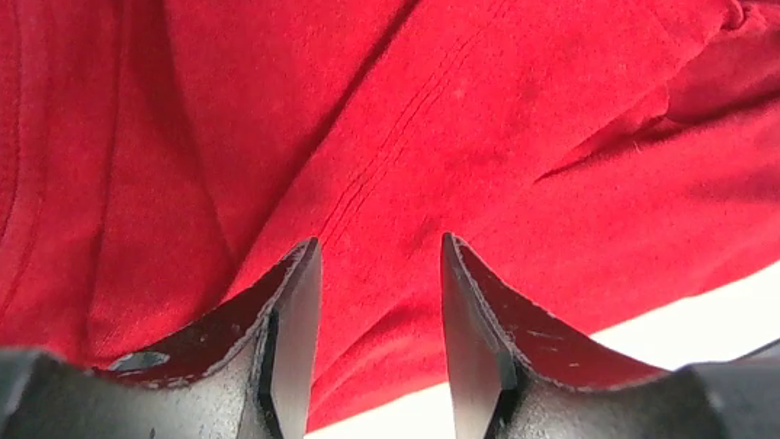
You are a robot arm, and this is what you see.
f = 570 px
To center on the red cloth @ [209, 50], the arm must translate left.
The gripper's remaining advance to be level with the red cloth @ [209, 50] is 0.035 m.
